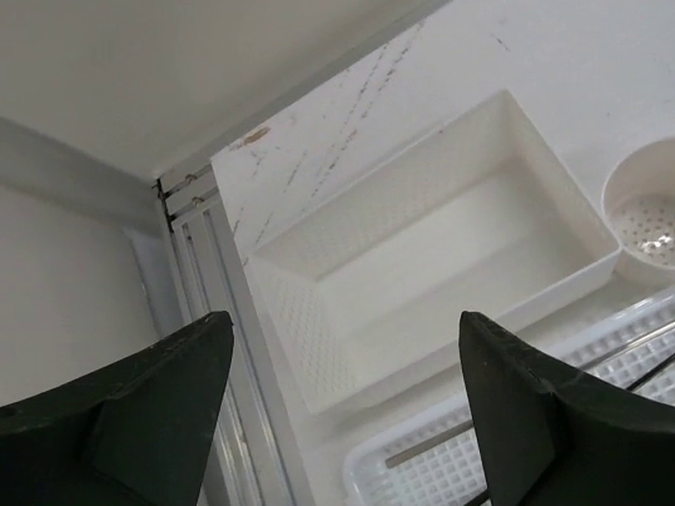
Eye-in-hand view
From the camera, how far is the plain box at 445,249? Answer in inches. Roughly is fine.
Close to 15 inches.
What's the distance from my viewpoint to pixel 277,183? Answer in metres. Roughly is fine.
Somewhere near 0.47 metres.
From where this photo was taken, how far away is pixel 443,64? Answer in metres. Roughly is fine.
0.42 metres.
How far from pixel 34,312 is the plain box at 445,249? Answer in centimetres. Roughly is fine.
I'd say 35 centimetres.
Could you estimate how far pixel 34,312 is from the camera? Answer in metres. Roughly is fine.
Its depth is about 0.43 metres.
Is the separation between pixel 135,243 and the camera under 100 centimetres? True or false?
True.
